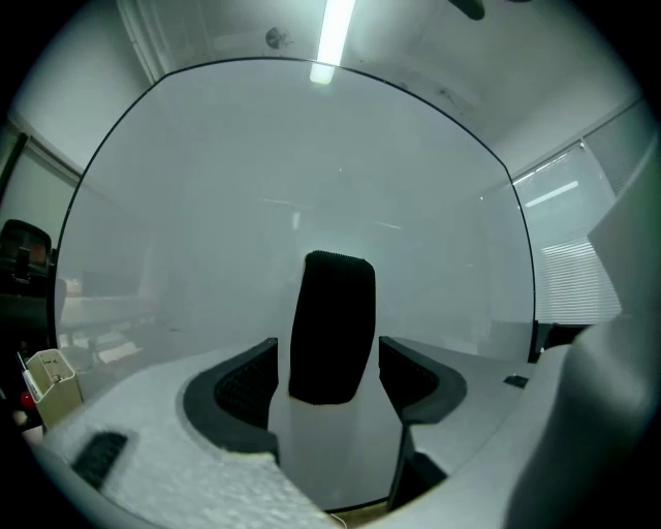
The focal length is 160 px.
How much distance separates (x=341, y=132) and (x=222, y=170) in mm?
137

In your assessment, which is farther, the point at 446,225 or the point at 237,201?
the point at 446,225

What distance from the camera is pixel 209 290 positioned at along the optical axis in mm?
102

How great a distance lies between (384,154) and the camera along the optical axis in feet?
0.533

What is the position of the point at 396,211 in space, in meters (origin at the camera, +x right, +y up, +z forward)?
(0.068, 0.055, 0.152)

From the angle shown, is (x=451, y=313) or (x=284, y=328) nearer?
(x=284, y=328)

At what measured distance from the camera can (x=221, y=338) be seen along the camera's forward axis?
9.9 cm

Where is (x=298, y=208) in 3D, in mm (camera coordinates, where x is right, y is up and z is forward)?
(-27, 48, 127)

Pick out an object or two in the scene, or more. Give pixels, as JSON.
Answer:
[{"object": "eraser", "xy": [331, 325]}]

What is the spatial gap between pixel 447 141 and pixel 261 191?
0.356m

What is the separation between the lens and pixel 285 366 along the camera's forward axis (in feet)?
0.352

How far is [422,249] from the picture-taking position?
0.154 metres

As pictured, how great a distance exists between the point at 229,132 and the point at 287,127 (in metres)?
0.064

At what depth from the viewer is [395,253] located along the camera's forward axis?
14.4 centimetres

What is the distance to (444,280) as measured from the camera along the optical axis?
15.7 cm

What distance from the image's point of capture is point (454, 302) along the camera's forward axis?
157 mm

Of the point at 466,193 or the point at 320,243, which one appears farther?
the point at 466,193

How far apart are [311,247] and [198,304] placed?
10.2 cm
